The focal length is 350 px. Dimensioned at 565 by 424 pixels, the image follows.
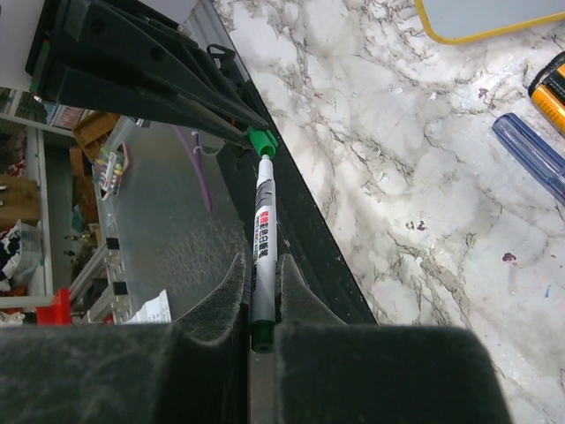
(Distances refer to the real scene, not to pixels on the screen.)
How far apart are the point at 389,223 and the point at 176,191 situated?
17.18 inches

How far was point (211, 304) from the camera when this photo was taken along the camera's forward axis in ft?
0.300

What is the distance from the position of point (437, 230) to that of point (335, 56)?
0.846 feet

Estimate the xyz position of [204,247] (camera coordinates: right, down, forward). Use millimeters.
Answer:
(-135, 55, 577)

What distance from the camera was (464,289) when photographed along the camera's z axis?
308 mm

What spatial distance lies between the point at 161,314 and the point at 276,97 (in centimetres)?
43.0

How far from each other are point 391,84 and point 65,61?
1.036 ft

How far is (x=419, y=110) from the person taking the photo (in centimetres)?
35.6

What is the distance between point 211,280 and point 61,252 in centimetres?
199.8

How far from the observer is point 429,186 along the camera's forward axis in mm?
341

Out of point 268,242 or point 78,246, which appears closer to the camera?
point 268,242

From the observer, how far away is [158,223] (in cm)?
69.2

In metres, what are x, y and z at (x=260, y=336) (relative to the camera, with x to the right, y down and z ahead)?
(-0.008, 0.038, 0.107)

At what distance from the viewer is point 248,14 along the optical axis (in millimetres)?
576

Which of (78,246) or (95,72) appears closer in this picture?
(95,72)

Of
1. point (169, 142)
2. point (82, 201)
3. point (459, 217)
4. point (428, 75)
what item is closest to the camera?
point (459, 217)

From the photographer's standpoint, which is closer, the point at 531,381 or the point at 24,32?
the point at 24,32

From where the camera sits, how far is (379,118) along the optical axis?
38.7 centimetres

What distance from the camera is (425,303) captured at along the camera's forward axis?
32.9 cm

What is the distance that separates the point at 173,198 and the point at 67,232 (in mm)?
1979

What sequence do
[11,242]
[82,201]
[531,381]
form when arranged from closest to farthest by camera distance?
[531,381]
[11,242]
[82,201]

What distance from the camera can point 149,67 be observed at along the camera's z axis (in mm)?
196

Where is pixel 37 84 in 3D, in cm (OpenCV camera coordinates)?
(-13.0, -6.8, 18.0)
